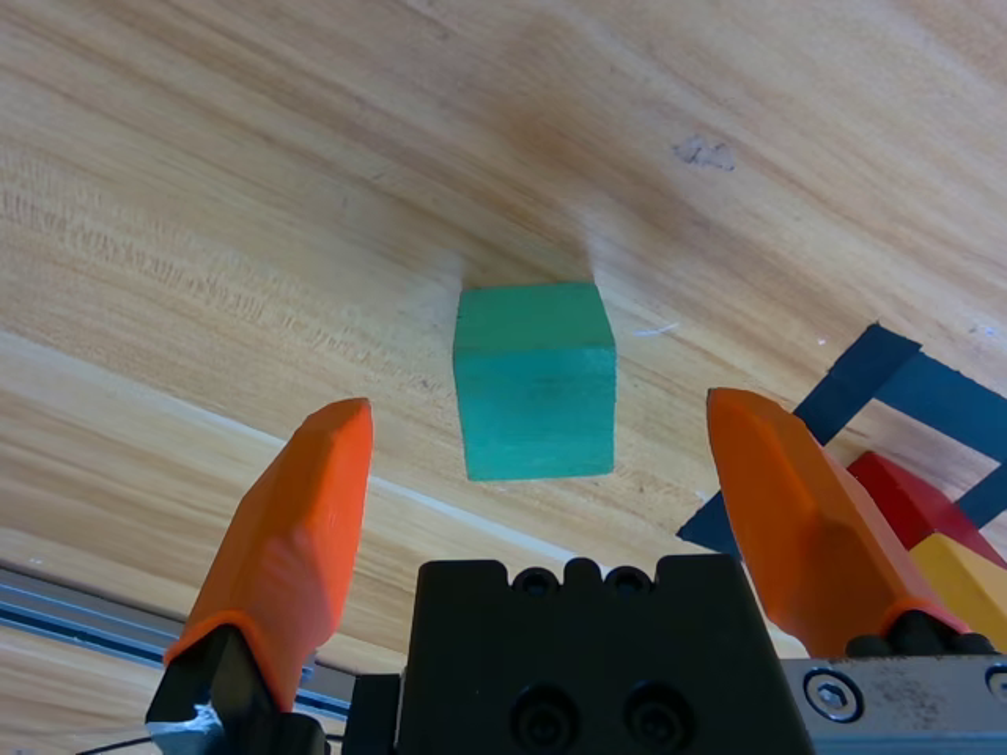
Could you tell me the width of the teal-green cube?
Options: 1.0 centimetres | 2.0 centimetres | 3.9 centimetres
3.9 centimetres
